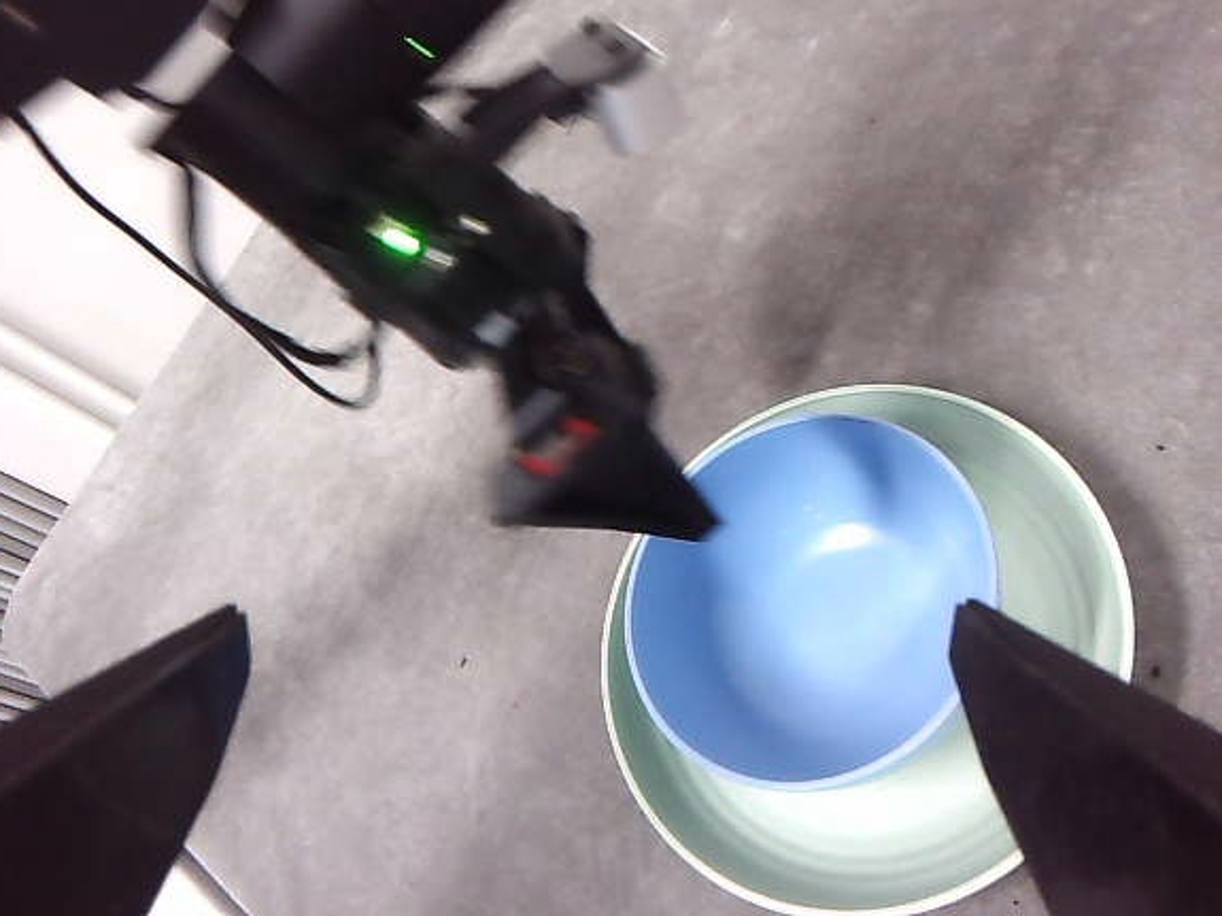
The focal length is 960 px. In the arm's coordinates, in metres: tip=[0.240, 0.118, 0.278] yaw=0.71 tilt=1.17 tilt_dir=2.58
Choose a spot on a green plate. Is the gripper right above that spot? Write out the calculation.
Green plate: at (910, 840)
Spot straight below the gripper: below the image
Gap right in the image: about -0.041 m
Gap up in the image: about 0.042 m
Image right, in the arm's axes = (cos(yaw), sin(yaw)) = (cos(0.71), sin(0.71)) = (0.758, 0.652)
Image up, in the arm's axes = (-sin(yaw), cos(yaw)) = (-0.652, 0.758)
Move = gap right * image right + gap up * image up = -0.041 * (0.758, 0.652) + 0.042 * (-0.652, 0.758) = (-0.058, 0.005) m
Goal = tip + move = (0.240, 0.118) + (-0.058, 0.005) = (0.182, 0.123) m
Length of the move = sqrt((-0.058)^2 + 0.005^2) = 0.058 m
Lined up (within 0.02 m)? 0.058 >= 0.02, so no
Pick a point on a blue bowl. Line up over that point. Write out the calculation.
Blue bowl: at (787, 638)
Spot straight below the gripper: below the image
Gap right in the image: about -0.072 m
Gap up in the image: about 0.121 m
Image right, in the arm's axes = (cos(yaw), sin(yaw)) = (cos(0.71), sin(0.71)) = (0.758, 0.652)
Image up, in the arm's axes = (-sin(yaw), cos(yaw)) = (-0.652, 0.758)
Move = gap right * image right + gap up * image up = -0.072 * (0.758, 0.652) + 0.121 * (-0.652, 0.758) = (-0.133, 0.045) m
Goal = tip + move = (0.240, 0.118) + (-0.133, 0.045) = (0.107, 0.163) m
Length of the move = sqrt((-0.133)^2 + 0.045^2) = 0.140 m
Lined up already (within 0.02 m)? 0.140 >= 0.02, so no
